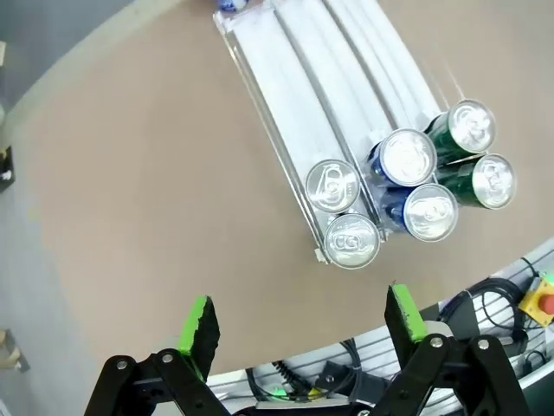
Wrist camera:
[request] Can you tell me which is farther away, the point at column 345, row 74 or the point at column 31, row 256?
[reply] the point at column 31, row 256
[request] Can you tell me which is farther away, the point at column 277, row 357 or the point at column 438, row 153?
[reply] the point at column 277, row 357
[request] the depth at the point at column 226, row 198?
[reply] approx. 0.432 m
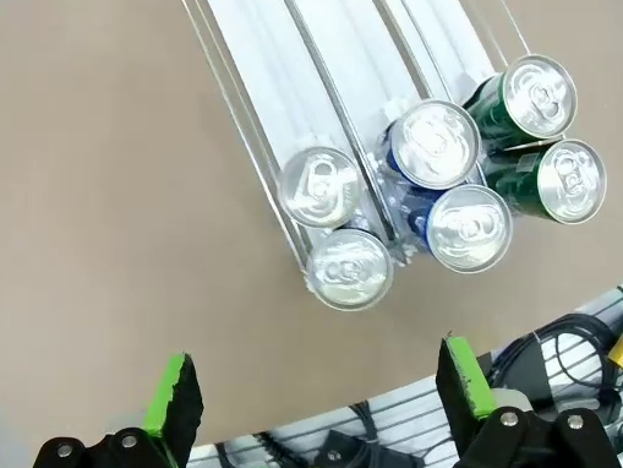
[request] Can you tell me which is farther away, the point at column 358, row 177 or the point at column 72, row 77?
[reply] the point at column 72, row 77
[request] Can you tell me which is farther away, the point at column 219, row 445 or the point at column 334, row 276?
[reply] the point at column 219, row 445
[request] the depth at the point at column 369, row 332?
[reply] approx. 0.406 m
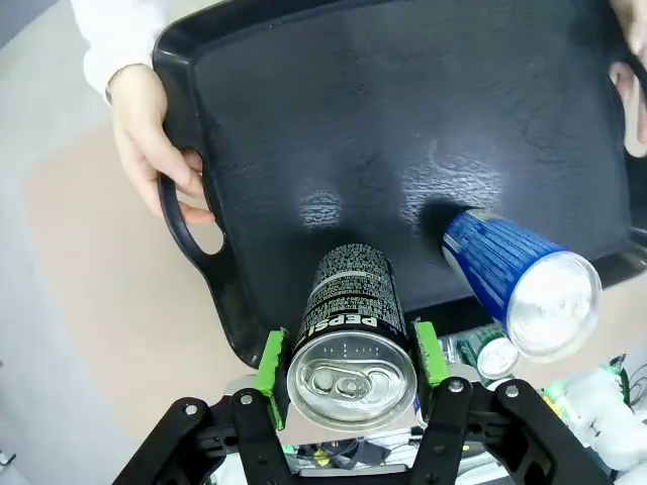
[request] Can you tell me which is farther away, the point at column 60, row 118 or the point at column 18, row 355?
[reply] the point at column 18, row 355
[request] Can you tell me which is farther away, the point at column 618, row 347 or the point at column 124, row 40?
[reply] the point at column 618, row 347
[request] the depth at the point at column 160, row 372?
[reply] approx. 0.560 m
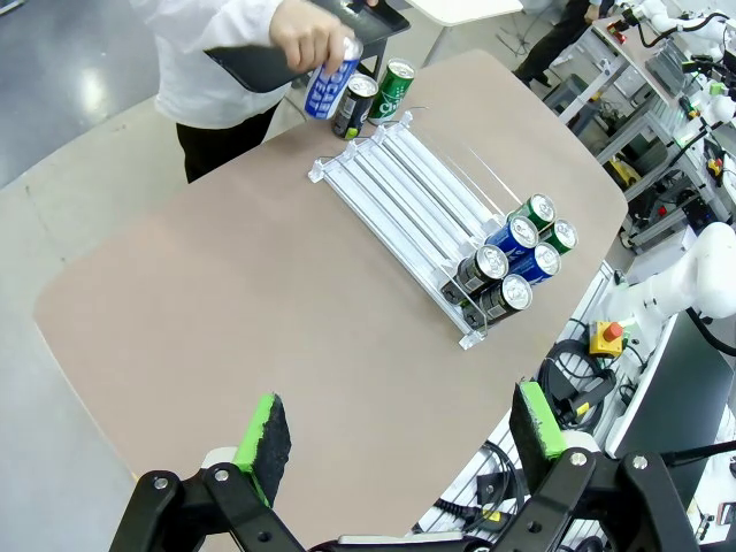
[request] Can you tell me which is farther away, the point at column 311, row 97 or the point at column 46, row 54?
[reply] the point at column 46, row 54
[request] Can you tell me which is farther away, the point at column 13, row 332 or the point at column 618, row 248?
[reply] the point at column 618, row 248
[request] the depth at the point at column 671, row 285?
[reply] approx. 0.774 m
